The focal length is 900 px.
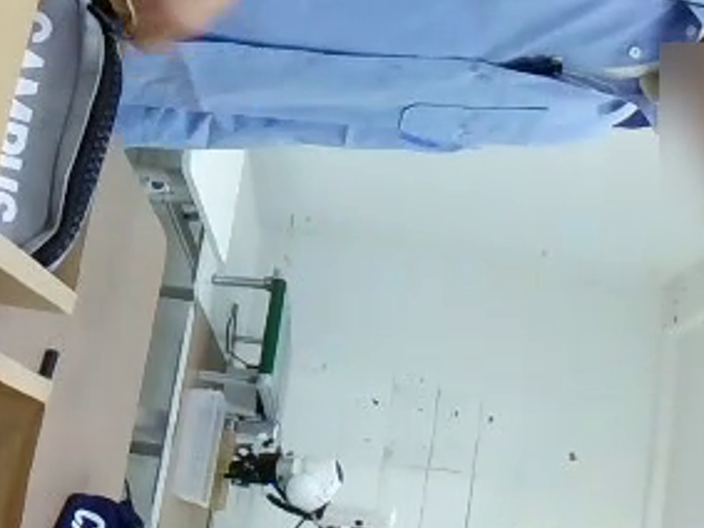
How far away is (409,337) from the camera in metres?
3.740

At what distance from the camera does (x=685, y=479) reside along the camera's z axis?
141.61 inches

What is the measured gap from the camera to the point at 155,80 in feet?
2.913

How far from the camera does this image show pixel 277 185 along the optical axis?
11.828 feet

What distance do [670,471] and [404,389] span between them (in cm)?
125.0

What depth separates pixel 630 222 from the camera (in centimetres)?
359.2

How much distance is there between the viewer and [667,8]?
816mm

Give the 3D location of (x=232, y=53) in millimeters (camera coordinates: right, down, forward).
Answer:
(-111, -203, 850)

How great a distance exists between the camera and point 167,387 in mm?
2170

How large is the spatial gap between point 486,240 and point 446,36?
305.7 centimetres

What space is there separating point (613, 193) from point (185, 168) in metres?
2.348

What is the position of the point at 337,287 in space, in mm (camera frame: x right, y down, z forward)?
(-60, 97, 3754)

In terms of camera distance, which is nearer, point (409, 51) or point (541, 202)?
point (409, 51)

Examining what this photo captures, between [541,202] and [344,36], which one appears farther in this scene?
[541,202]

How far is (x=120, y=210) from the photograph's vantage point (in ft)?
3.302

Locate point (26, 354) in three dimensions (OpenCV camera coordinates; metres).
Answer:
(-0.286, 0.078, 0.756)

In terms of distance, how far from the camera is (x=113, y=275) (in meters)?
1.006

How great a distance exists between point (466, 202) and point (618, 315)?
2.922ft

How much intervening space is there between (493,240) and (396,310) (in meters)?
0.519

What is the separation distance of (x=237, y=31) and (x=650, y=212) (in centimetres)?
298.8

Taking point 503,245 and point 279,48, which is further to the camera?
point 503,245
